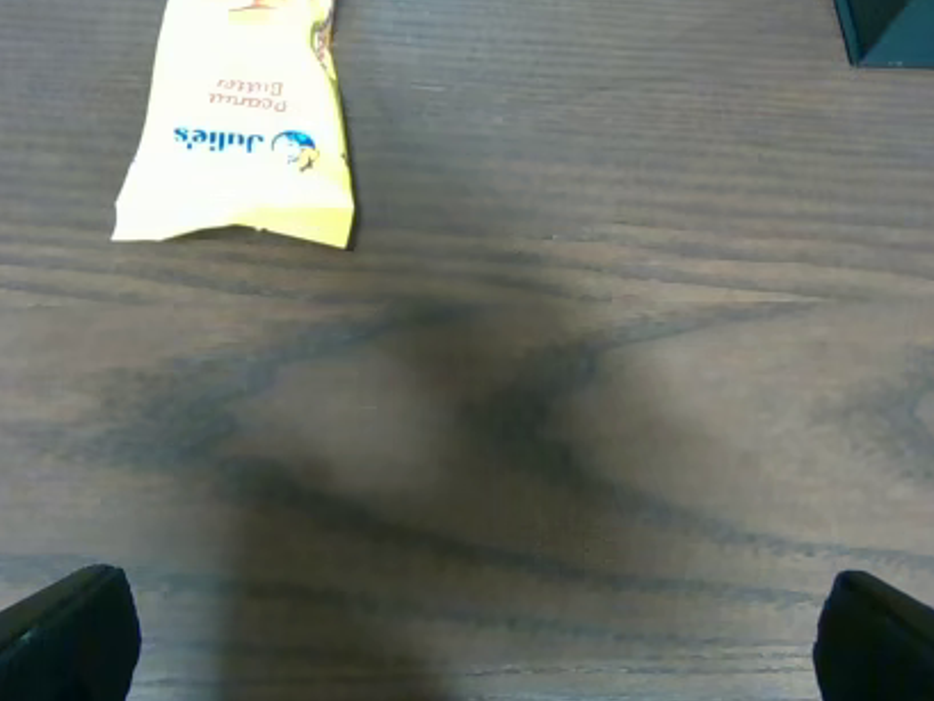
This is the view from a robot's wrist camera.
What is the yellow packet's position relative to the fingertips, in the tool frame, in millimetres? Use signs: + is right and down and forward.

[-64, -27, 137]

